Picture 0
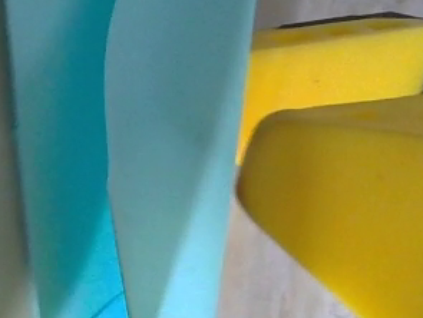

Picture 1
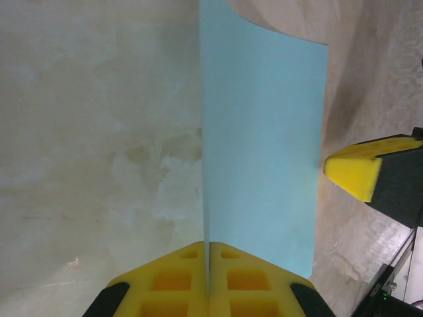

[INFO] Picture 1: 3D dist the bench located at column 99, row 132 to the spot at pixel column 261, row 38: 10.3 cm
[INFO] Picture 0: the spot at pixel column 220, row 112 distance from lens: 10.4 cm
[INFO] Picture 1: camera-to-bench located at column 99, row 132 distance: 9.4 cm
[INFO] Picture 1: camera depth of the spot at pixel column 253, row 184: 16.0 cm
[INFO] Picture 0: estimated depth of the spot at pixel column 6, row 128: 8.2 cm
